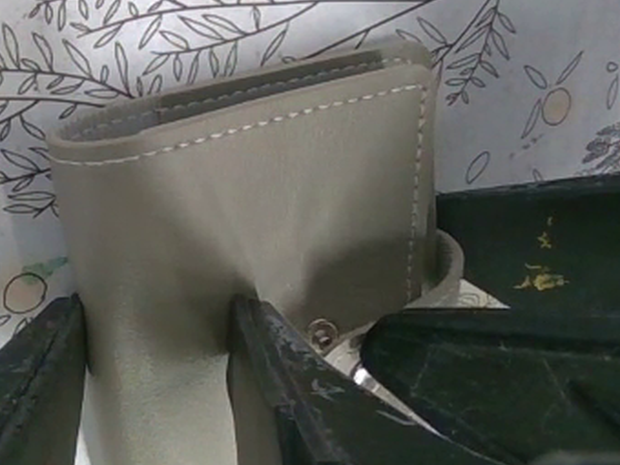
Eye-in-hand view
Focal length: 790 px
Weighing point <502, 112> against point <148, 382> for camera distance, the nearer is point <148, 382>.
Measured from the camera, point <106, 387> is 14.2 cm away.
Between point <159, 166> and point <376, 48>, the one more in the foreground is point <159, 166>.
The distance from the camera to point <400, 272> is 16.5 cm.
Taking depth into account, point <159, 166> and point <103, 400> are 4.9 cm apart.
